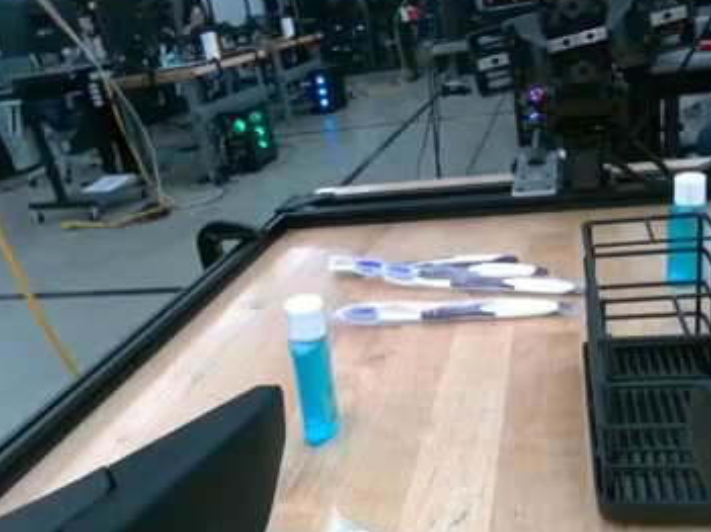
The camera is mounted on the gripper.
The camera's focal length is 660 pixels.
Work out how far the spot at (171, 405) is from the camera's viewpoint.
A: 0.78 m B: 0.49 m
B
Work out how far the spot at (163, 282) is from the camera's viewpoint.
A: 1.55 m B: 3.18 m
B
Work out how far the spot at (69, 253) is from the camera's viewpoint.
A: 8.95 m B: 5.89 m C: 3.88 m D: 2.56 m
C
